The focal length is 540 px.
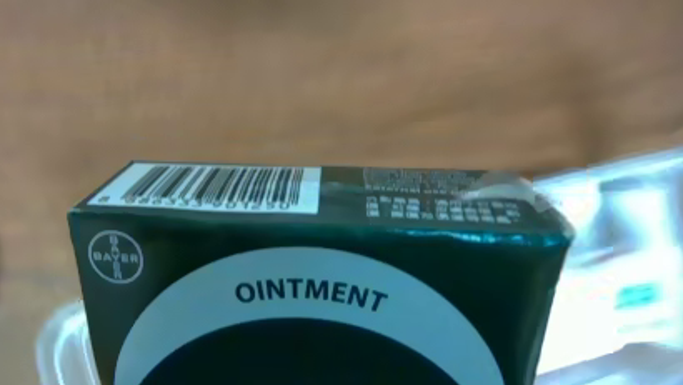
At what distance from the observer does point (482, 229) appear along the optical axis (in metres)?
0.065

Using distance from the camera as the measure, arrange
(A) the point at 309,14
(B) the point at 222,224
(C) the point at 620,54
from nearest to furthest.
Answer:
(B) the point at 222,224, (A) the point at 309,14, (C) the point at 620,54

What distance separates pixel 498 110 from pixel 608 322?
13.4 centimetres

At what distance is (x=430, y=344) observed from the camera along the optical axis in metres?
0.067

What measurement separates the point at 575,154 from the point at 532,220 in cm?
30.7

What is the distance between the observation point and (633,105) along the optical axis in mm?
358

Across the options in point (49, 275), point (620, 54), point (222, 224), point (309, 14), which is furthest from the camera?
point (620, 54)

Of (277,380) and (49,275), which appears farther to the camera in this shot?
(49,275)

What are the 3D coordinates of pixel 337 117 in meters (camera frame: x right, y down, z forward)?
(-0.003, -0.043, 0.316)

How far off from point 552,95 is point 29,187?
0.308m

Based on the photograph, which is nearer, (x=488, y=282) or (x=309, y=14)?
(x=488, y=282)

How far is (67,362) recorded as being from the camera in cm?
28.3

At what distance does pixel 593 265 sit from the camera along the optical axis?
11.40 inches

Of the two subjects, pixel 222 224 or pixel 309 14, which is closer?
pixel 222 224

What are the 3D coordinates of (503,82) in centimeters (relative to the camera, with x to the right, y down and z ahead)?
(9.6, -6.5, 33.8)

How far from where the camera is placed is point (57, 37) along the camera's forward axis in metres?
0.281

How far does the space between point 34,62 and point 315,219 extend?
0.277 metres

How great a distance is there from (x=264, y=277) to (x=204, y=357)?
0.56 inches

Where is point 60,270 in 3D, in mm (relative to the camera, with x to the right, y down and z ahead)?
(-154, 43, 282)

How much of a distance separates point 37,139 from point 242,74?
11.6 centimetres

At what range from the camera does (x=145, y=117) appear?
29.2 cm

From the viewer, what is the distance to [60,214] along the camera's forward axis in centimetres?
28.2

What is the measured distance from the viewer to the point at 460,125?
33.2 centimetres
